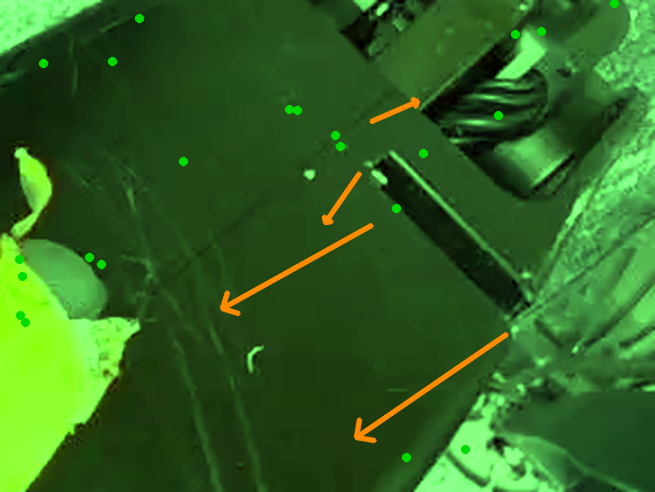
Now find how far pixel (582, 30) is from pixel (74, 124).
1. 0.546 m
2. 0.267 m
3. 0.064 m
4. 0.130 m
4. 0.130 m
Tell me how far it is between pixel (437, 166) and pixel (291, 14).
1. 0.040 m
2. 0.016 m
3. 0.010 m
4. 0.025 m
1. 0.040 m
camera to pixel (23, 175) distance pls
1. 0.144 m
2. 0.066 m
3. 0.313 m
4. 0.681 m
1. 0.144 m
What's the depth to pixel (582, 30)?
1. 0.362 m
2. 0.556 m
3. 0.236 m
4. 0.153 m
3. 0.236 m
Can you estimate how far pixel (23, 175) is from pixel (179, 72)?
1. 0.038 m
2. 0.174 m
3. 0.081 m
1. 0.038 m
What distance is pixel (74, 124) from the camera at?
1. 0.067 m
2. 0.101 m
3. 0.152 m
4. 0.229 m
3. 0.152 m
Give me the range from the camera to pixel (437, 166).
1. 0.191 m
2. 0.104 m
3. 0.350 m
1. 0.191 m
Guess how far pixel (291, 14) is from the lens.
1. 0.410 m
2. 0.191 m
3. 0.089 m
2. 0.191 m
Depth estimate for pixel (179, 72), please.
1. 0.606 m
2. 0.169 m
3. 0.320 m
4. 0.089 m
2. 0.169 m
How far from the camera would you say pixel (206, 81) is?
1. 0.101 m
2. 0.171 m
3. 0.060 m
2. 0.171 m
